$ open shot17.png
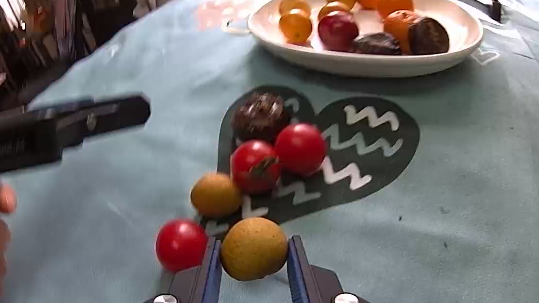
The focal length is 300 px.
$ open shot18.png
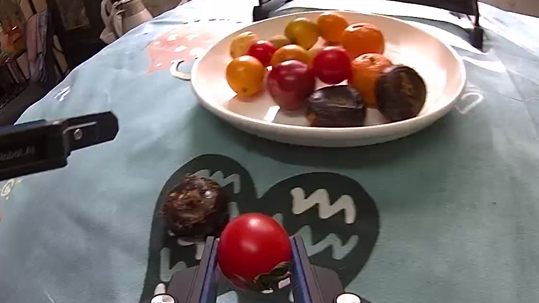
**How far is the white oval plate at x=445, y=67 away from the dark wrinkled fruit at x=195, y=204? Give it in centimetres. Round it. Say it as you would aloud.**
twenty-five centimetres

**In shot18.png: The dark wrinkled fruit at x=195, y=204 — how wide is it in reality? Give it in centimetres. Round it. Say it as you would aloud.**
four centimetres

